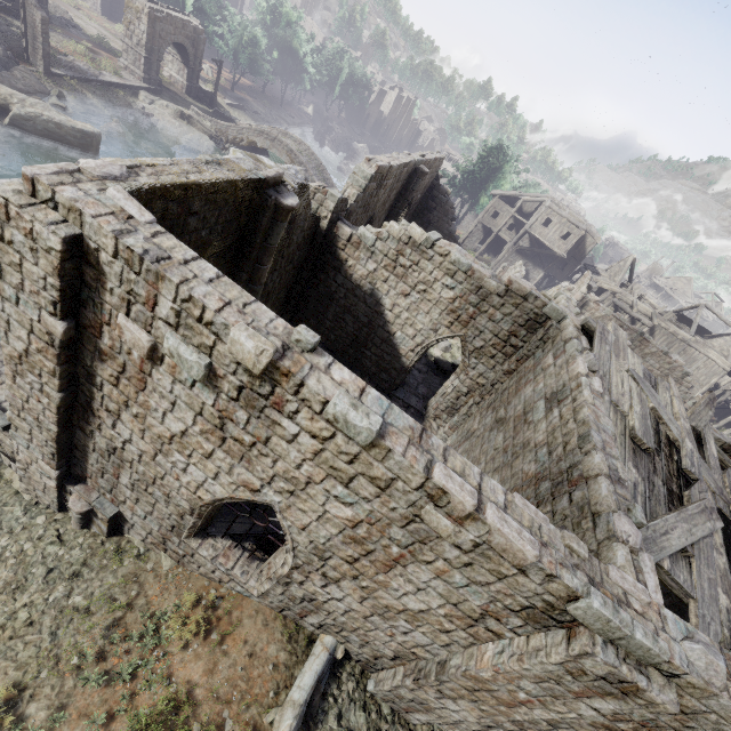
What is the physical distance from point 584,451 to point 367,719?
7047mm

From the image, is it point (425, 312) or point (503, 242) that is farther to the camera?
point (503, 242)

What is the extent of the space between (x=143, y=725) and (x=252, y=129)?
43.6 m

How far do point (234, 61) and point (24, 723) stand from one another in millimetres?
64299

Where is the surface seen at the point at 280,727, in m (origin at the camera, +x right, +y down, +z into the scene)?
(-1.48, 6.30, 6.37)

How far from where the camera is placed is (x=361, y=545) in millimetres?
5918

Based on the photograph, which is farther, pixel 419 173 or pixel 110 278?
pixel 419 173

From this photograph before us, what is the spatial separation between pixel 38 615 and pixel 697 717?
11.6 metres

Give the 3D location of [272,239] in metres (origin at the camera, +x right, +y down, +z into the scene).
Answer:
(-2.42, -3.29, 9.52)

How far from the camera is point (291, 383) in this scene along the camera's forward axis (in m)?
4.69

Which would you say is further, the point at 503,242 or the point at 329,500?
the point at 503,242

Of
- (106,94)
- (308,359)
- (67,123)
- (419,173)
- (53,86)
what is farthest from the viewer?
(106,94)

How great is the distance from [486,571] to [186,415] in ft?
16.6

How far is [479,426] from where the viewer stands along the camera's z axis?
13414 millimetres

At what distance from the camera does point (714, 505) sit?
9812 millimetres

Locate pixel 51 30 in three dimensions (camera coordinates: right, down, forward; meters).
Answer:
(-28.50, -30.47, 33.22)

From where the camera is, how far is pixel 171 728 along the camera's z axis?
6.38 metres

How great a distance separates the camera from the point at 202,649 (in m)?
7.41

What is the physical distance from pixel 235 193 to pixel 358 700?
1093 centimetres

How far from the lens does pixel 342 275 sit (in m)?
14.5

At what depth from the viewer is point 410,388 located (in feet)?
56.5

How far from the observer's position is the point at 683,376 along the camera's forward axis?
97.3ft

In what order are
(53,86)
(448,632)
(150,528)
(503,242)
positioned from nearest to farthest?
(448,632), (150,528), (53,86), (503,242)
